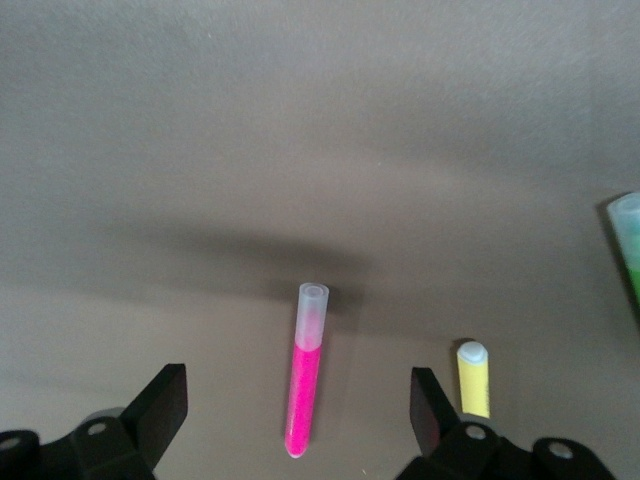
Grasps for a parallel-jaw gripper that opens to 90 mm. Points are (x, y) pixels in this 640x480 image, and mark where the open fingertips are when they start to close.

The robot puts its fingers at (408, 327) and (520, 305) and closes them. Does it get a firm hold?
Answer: No

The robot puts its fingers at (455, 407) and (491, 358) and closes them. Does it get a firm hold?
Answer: No

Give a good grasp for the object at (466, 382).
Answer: [[440, 388], [505, 380]]

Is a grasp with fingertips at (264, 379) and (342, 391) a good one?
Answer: Yes

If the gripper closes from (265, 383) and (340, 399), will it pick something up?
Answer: Yes

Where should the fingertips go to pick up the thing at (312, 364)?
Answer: [[273, 373], [335, 381]]

